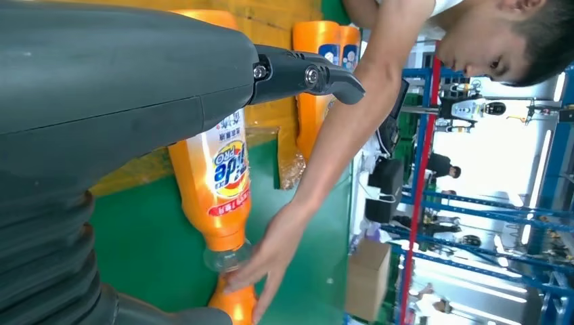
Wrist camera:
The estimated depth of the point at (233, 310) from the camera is 39.7 centimeters.
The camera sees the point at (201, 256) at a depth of 38.1 centimeters.
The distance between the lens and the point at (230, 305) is 39.5 centimeters.
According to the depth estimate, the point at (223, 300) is 39.5 centimeters from the camera.
